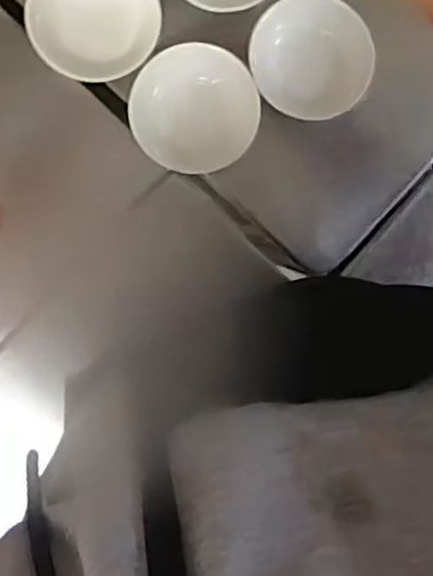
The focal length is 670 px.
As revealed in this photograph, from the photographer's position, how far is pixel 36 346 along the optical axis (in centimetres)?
47.8

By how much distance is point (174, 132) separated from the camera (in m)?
0.458

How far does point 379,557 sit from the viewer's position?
222 mm

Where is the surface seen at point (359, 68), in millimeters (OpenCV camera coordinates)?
(101, -156, 453)

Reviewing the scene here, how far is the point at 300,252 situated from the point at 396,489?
0.870 feet

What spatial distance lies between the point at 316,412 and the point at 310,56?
11.21 inches

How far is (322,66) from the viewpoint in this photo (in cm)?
45.5

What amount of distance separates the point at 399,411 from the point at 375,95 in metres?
0.311

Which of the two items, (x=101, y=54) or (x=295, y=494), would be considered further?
(x=101, y=54)

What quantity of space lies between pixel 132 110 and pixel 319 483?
0.959 ft

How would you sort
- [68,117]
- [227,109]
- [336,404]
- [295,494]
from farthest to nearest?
[68,117], [227,109], [336,404], [295,494]

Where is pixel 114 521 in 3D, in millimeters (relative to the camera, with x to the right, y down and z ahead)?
(-32, 74, 225)

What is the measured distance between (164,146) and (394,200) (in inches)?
7.06

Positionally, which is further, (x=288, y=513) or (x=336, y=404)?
(x=336, y=404)

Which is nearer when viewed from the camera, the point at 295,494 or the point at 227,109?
the point at 295,494

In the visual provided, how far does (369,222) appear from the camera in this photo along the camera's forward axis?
19.59 inches

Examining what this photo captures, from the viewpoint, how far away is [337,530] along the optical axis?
0.230 meters

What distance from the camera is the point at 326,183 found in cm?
50.4

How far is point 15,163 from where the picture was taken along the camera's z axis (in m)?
0.610

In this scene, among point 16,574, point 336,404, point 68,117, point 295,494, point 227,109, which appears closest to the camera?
point 16,574

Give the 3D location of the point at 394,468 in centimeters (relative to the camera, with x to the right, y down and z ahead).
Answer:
(6.4, 6.4, 24.3)

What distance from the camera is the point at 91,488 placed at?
0.234 meters

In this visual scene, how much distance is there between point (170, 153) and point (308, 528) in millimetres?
296
